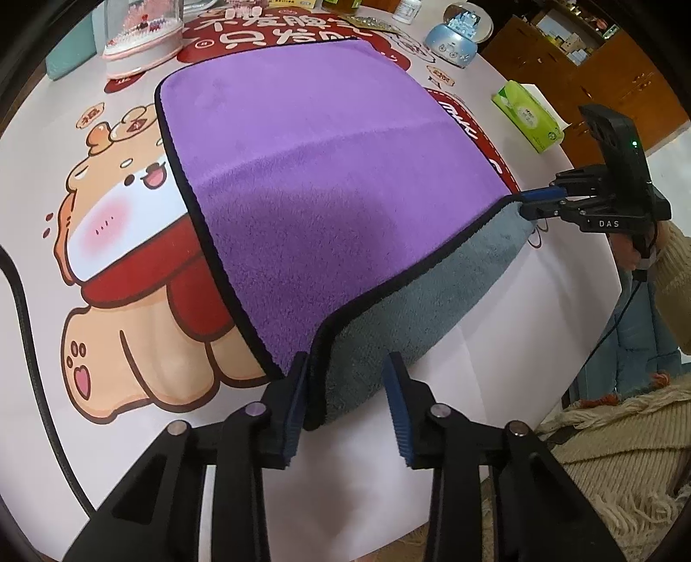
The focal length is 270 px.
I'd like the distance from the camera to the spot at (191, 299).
Approx. 12.5 cm
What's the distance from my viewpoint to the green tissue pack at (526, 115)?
Approx. 29.9 cm
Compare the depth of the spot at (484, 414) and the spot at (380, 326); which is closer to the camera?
The spot at (380, 326)
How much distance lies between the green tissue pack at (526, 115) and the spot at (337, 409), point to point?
Approx. 51.5 cm
